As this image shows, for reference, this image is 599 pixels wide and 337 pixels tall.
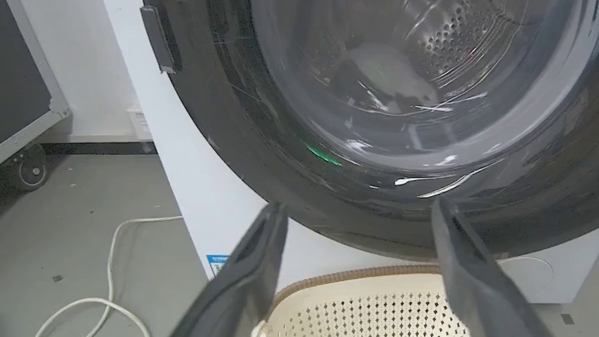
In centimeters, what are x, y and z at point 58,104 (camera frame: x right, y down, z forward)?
(-67.9, -17.9, 115.7)

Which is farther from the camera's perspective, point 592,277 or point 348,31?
point 592,277

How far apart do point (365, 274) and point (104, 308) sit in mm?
514

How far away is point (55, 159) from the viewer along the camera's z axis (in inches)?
51.34

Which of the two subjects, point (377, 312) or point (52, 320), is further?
point (52, 320)

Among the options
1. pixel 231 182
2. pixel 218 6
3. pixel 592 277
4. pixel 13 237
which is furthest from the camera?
pixel 13 237

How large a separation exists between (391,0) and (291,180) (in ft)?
0.75

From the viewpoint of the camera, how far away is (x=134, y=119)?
1.15 metres

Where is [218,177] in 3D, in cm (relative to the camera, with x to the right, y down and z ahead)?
(-10.3, 1.4, 50.1)

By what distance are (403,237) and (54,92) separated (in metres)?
1.12

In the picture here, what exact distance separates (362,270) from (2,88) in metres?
1.01

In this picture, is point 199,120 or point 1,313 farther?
point 1,313

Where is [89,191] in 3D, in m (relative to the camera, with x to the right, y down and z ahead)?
(-0.569, 0.068, 1.097)

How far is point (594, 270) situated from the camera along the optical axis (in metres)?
0.61

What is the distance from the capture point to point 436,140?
41.9 cm

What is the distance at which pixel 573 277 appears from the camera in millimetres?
496

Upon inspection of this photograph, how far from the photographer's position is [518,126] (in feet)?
1.20

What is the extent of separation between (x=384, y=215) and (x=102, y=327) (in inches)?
22.24

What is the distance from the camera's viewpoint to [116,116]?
1186 mm

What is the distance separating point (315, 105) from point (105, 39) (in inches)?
33.48

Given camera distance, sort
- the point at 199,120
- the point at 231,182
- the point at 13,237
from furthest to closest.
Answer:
the point at 13,237 > the point at 231,182 > the point at 199,120

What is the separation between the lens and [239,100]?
410 mm

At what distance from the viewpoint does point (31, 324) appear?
0.72 metres
